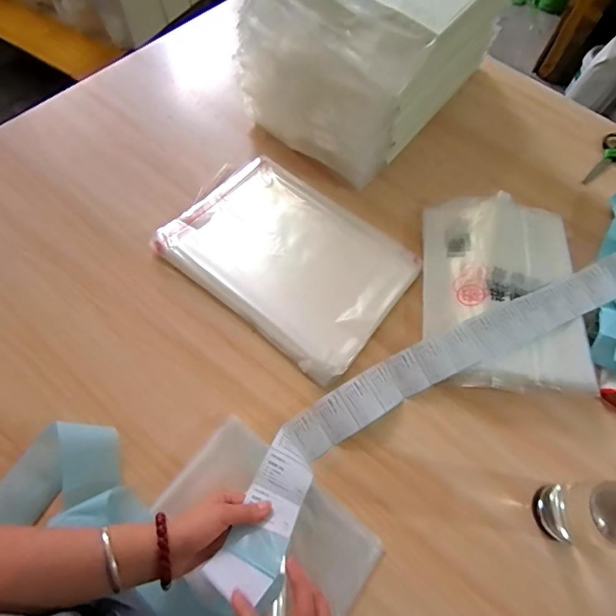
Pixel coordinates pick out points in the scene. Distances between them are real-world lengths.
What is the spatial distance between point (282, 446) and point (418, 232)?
0.411 metres

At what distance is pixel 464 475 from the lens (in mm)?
523

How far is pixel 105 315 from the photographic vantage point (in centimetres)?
59.7

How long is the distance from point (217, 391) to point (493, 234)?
1.609ft

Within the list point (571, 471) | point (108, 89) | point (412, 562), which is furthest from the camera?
point (108, 89)

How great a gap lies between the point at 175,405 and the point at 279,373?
146 mm

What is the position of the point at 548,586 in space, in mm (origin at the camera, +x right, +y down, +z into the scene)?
(286, 330, 474)

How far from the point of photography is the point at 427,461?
53.0cm

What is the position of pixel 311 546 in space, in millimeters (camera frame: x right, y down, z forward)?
(4, 277, 463)

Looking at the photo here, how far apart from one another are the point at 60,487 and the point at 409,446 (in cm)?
43.6

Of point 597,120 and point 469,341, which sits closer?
point 469,341

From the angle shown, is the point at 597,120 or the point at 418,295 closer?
the point at 418,295

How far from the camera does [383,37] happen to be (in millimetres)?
530

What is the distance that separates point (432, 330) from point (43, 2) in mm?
2409

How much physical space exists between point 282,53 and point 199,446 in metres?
0.595

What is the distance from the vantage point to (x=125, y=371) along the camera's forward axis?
1.848ft

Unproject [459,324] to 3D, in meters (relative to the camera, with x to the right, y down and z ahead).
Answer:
(0.217, 0.024, 0.572)

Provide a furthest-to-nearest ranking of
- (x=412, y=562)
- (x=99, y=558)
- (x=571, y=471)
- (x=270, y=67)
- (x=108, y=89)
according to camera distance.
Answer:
(x=108, y=89)
(x=270, y=67)
(x=571, y=471)
(x=412, y=562)
(x=99, y=558)

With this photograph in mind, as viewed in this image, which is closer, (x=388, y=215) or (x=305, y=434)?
(x=305, y=434)

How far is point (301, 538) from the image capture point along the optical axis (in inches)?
18.41

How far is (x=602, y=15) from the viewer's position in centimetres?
175.1

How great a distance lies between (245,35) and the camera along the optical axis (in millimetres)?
625

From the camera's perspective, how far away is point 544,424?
54.0 centimetres
